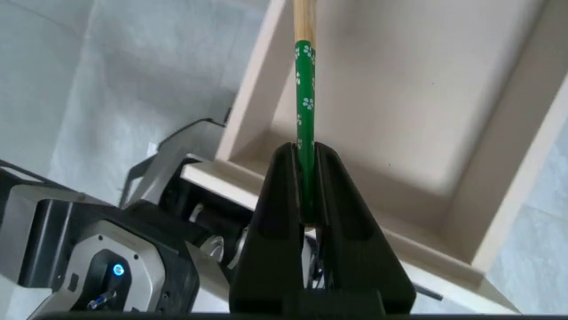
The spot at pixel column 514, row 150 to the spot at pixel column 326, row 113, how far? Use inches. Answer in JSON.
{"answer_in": 10.3}

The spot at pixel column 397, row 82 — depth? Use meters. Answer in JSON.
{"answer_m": 0.458}

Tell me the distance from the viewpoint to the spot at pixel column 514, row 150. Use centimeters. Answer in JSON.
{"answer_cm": 32.7}

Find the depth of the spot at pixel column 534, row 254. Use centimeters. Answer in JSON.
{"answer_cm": 69.9}

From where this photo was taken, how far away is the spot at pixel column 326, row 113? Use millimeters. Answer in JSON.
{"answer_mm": 496}

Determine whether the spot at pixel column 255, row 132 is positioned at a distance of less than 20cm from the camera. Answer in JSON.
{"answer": false}

